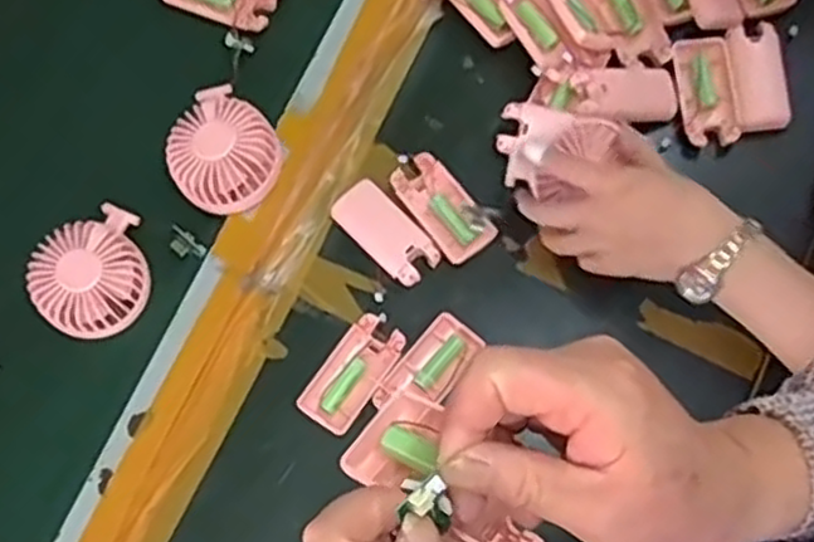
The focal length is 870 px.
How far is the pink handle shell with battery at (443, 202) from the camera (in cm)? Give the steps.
Edges: (402, 154), (478, 253)
Actual size ≈ 10.1 cm
Size in the image = √((478 - 402)² + (253 - 154)²) = 125 px
Distance = focal length · actual size / size in the image = 870 · 10.1 / 125 = 70.3 cm
